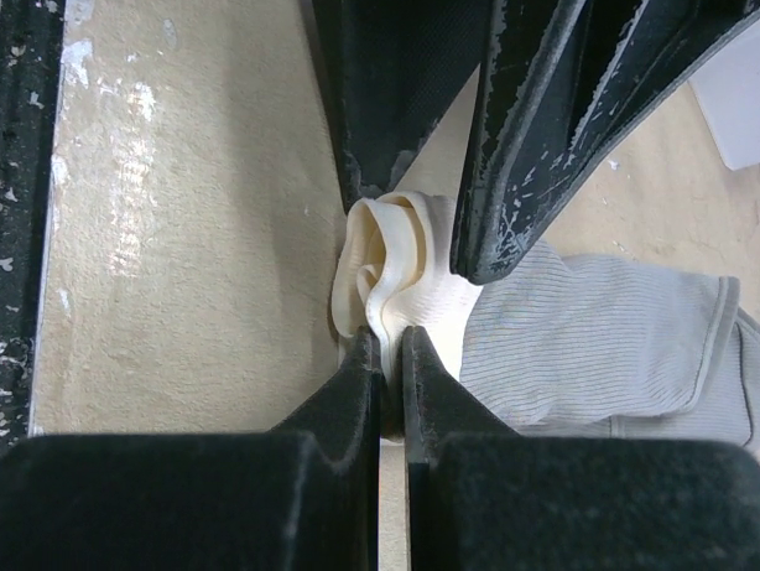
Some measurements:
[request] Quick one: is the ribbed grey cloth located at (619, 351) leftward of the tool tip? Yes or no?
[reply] no
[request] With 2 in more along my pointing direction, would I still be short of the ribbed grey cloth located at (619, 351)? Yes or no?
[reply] no
